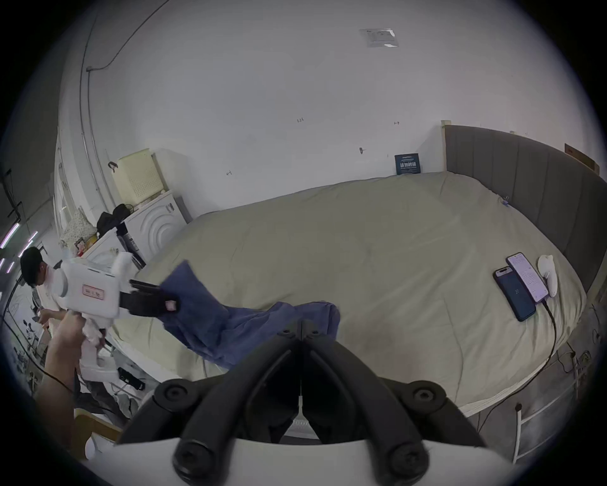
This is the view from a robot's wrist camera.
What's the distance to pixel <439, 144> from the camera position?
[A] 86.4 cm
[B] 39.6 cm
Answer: [A]
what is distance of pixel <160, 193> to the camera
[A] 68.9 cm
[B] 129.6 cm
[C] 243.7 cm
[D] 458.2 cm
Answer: [B]
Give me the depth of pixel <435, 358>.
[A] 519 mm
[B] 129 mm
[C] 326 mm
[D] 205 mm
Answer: [D]
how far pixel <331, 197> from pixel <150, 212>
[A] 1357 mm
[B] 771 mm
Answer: [A]
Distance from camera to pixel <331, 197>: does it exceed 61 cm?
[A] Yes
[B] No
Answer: [A]
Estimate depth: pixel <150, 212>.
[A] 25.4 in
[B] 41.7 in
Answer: [B]
